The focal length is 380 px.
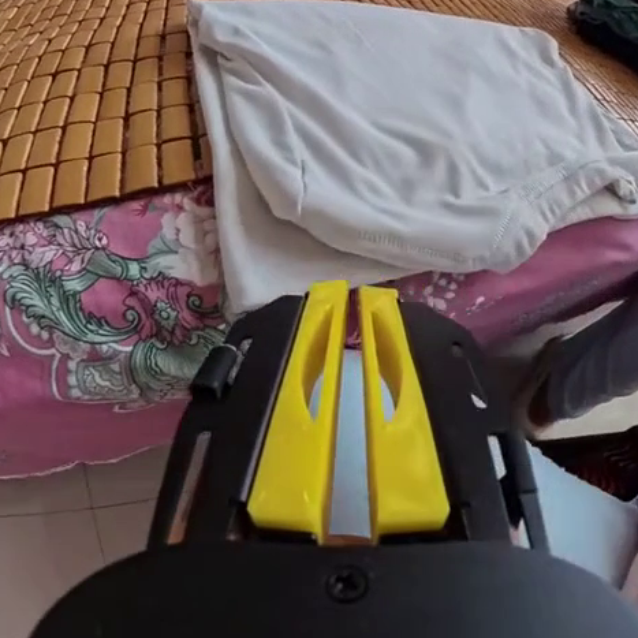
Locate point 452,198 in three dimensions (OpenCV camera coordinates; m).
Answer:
(0.091, -0.081, 0.242)

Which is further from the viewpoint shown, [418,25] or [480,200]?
[418,25]

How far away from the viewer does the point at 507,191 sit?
0.850 ft

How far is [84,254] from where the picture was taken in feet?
0.68

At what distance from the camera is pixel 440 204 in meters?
0.24

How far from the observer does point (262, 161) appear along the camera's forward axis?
215 mm

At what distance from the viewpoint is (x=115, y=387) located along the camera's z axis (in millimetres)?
218

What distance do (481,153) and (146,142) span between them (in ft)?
0.83

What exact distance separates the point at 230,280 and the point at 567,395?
71.7cm

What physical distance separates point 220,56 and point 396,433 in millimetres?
318

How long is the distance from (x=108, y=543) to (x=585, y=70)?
1.15 m

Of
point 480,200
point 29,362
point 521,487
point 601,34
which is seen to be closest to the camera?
point 521,487

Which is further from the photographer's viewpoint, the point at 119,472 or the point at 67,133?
the point at 119,472

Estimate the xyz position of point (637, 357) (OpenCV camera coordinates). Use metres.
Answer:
(0.527, 0.077, 0.502)

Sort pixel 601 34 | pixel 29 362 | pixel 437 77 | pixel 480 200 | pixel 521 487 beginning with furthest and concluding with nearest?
pixel 601 34 → pixel 437 77 → pixel 480 200 → pixel 29 362 → pixel 521 487

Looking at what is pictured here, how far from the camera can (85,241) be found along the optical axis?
20.8 cm

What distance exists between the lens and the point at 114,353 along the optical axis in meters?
0.21

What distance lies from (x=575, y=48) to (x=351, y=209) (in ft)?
2.23

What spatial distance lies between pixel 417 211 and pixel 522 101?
0.23 metres

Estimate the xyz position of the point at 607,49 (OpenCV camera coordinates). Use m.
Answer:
(0.592, -0.556, 0.523)

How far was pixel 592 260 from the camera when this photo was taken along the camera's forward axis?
0.30 meters

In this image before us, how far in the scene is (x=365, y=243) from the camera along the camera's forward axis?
0.22m

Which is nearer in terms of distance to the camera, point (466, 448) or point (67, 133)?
point (466, 448)
